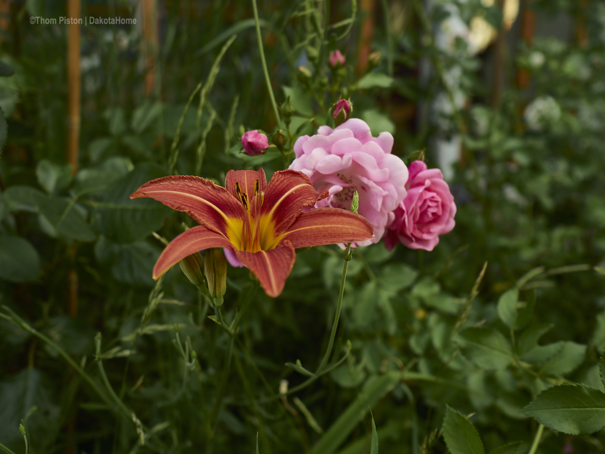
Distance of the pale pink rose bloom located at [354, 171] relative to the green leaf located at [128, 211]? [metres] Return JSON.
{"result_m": 0.154}
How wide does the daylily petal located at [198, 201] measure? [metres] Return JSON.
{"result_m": 0.019}
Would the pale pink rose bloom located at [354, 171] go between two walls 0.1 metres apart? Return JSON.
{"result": true}
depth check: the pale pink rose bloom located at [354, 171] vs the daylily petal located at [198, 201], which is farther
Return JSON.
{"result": "pale pink rose bloom"}
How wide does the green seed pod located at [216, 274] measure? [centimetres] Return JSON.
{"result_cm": 1.0}
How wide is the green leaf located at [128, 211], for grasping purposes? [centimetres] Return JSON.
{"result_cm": 4.2}
